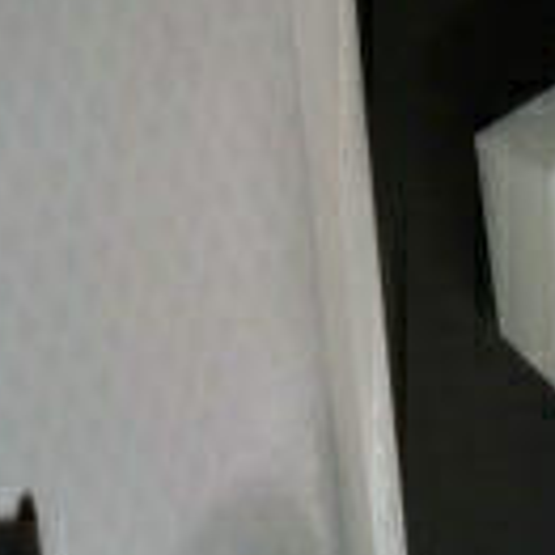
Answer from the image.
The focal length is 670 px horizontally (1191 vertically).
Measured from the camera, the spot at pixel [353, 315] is 6.3 inches away.
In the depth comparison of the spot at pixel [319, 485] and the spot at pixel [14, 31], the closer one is the spot at pixel [14, 31].
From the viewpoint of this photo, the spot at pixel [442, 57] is 6.2 inches away.
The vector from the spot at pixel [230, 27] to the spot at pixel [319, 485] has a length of 2.6 inches.
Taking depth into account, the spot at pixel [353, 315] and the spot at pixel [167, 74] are 2.1 inches apart.
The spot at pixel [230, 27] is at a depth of 5.7 inches.
